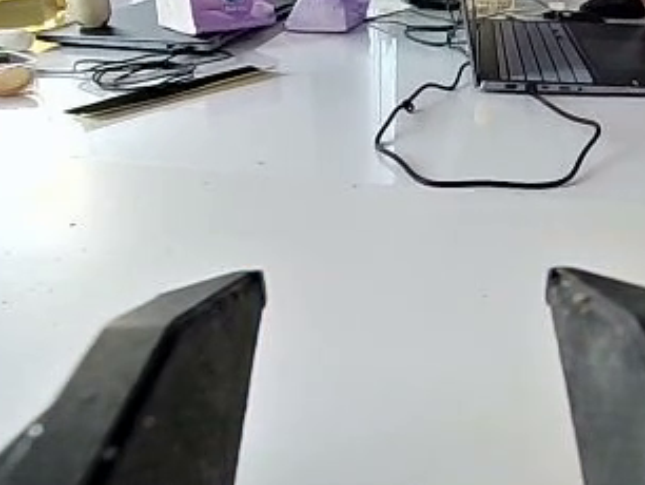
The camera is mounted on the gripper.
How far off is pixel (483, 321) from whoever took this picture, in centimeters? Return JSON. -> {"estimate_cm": 32}
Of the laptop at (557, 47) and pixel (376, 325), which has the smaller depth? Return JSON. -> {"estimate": "pixel (376, 325)"}
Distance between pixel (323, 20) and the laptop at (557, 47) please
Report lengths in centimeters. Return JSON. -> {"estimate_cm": 32}
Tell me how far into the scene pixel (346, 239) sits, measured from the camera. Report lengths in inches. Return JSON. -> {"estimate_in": 16}
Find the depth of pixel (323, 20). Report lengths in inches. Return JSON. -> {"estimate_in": 35}
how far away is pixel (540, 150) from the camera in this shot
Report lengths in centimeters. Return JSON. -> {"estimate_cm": 50}
